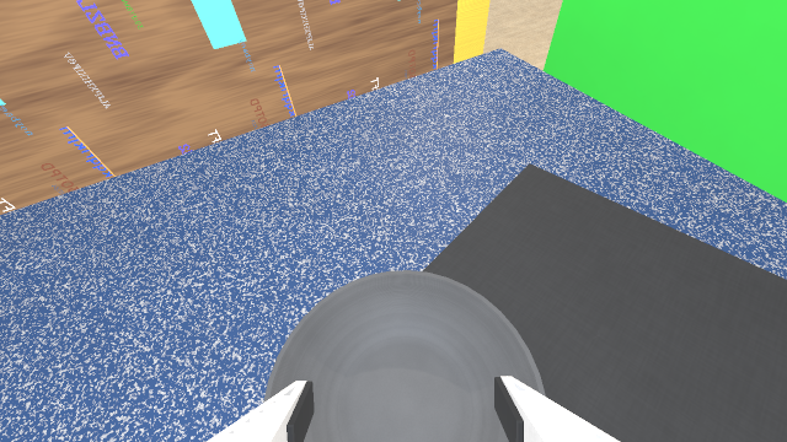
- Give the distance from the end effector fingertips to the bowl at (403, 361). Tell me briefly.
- roughly 9.7 cm
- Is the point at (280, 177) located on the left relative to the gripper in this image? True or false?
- True.
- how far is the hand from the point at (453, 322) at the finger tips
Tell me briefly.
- Around 10.3 cm, I'd say.
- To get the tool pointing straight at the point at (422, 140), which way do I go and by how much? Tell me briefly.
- 2.7 cm right and 13.7 cm up in the tool frame.
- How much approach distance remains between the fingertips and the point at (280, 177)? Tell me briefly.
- 24.3 cm or so.
